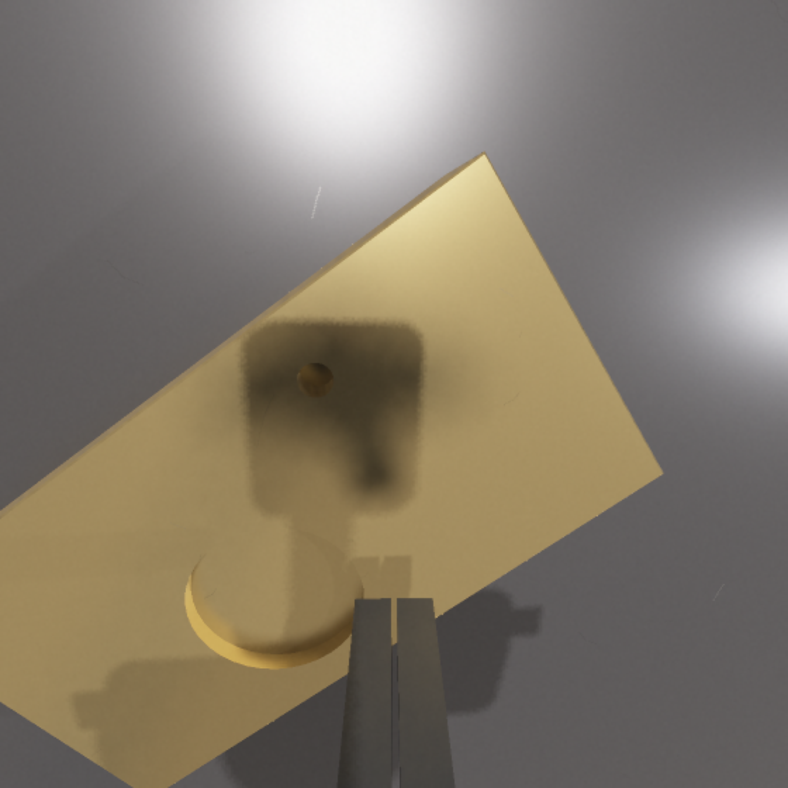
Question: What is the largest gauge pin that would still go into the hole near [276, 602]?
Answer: 4.4 cm

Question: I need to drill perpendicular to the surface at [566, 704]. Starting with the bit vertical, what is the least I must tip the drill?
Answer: 0 degrees

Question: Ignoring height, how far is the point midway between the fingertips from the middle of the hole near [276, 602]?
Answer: 3.2 cm

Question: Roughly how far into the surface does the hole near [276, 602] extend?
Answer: 0.5 cm

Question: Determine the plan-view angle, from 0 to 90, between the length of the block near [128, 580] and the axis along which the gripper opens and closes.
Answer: 35 degrees

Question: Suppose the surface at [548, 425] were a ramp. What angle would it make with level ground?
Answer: 0 degrees

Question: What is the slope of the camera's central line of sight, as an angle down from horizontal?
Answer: 70 degrees

